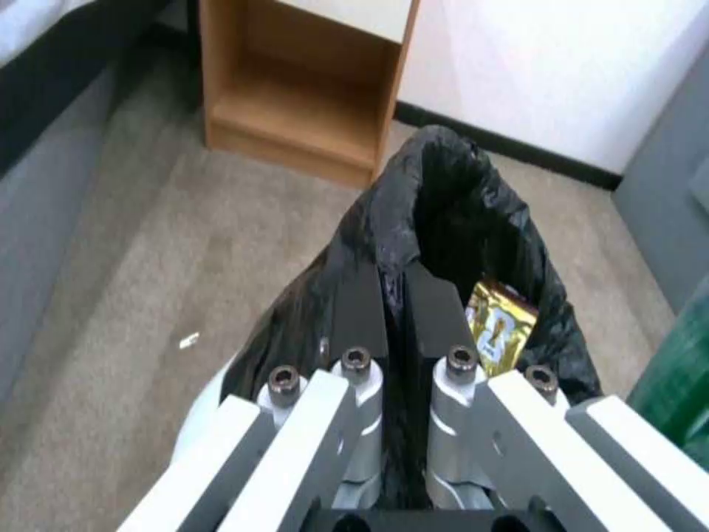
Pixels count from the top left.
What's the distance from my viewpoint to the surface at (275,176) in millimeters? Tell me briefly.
I'd estimate 835 mm.

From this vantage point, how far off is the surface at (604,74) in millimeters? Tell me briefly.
1020 mm from the camera.

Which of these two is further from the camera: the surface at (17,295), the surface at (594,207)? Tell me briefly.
The surface at (594,207) is further.

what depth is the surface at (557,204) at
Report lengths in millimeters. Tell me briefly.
Looks like 1080 mm.

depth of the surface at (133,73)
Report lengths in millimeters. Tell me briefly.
That's 923 mm.

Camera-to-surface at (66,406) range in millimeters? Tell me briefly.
474 mm or so.

